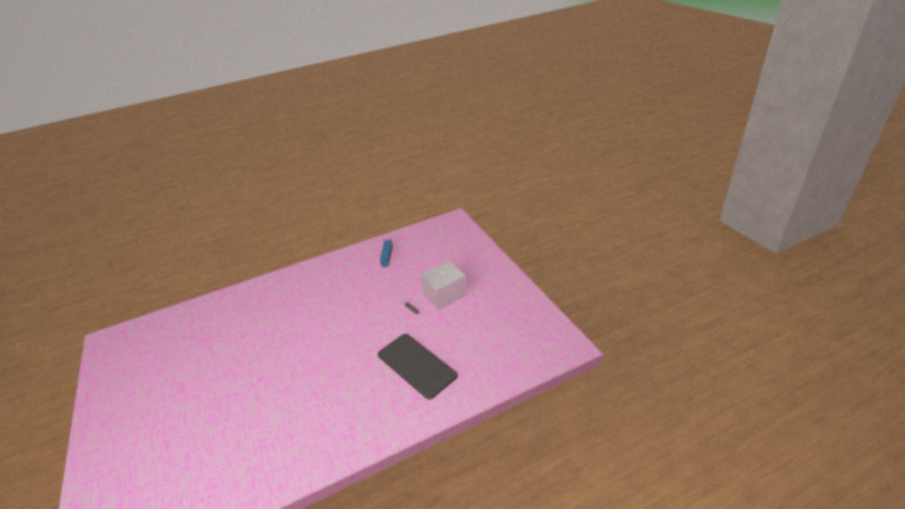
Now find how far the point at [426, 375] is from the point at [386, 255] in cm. 35.6
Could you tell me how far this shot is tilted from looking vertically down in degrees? 52
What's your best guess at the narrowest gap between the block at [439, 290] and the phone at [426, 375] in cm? 8.9
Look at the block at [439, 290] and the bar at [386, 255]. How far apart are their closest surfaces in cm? 13.1
